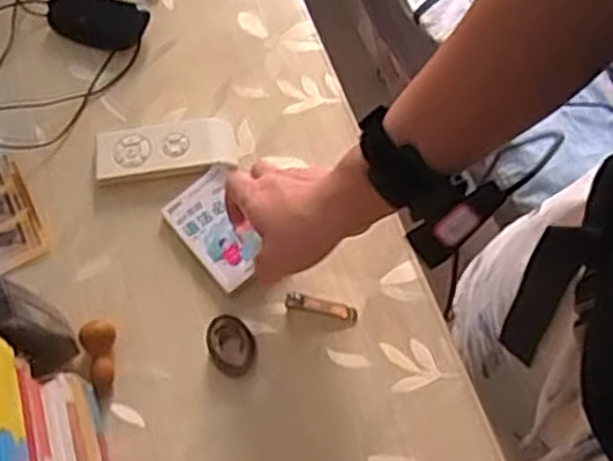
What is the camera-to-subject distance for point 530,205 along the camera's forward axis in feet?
3.180

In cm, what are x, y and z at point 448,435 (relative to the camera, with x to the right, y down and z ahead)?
(10.6, 15.3, 61.4)

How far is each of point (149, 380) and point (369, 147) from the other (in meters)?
0.275

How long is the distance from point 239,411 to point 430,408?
146 millimetres

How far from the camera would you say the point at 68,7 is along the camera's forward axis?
78.6cm

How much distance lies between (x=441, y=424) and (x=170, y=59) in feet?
1.413

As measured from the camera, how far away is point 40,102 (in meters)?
0.751

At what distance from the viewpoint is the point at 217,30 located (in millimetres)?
799

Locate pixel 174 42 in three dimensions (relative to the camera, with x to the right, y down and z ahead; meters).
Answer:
(-0.135, -0.192, 0.790)

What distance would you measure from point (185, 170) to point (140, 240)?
7.5 centimetres

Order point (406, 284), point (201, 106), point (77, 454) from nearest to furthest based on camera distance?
1. point (77, 454)
2. point (406, 284)
3. point (201, 106)

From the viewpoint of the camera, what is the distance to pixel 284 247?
1.818 ft

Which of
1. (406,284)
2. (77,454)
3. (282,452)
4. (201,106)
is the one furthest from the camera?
(201,106)

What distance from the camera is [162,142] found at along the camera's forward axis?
2.348 feet

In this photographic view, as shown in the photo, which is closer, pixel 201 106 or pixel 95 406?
pixel 95 406

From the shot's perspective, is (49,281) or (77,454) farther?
(49,281)

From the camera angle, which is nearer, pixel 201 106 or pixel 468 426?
pixel 468 426

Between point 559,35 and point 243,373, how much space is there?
13.85 inches

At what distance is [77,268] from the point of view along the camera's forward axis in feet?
2.241

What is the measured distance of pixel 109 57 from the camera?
0.775m

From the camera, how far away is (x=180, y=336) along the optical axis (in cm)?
65.5

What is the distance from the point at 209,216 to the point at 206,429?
17.9 centimetres

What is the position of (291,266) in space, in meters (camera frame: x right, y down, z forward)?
(-0.011, 0.025, 0.559)
